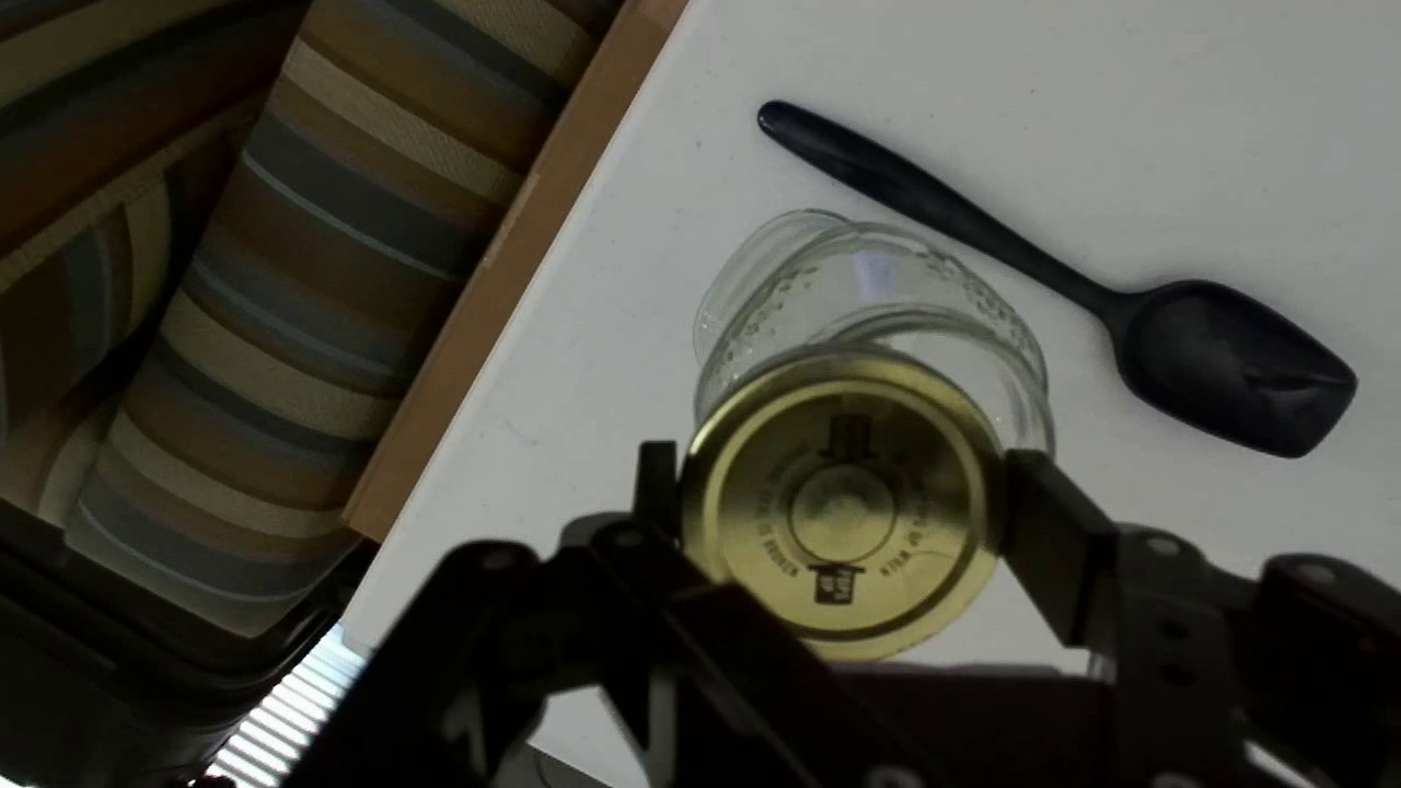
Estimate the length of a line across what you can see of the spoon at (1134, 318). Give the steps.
Actual span ≈ 24.6 cm
Opposite edges: (767, 135), (1338, 420)
Span in the image = √((1338 − 767)² + (420 − 135)²) = 638 px
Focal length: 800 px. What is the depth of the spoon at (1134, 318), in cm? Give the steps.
Distance = focal length × actual span ÷ span in the image = 800 × 24.6 ÷ 638 = 30.8 cm
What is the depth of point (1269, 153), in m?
0.314
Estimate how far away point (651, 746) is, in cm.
10.7
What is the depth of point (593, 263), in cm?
32.8
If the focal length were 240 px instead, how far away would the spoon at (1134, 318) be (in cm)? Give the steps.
Distance = focal length × actual span ÷ span in the image = 240 × 24.6 ÷ 638 = 9.3 cm
